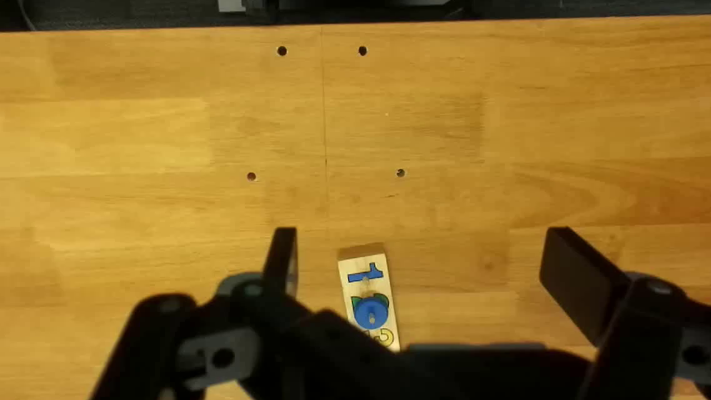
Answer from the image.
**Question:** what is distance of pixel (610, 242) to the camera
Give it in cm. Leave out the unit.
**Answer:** 52.3

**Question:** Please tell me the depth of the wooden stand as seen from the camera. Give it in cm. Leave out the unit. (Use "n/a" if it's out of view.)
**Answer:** 52.3

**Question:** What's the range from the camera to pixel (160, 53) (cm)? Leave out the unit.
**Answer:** 45.3

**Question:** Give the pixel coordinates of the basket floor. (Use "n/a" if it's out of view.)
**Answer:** n/a

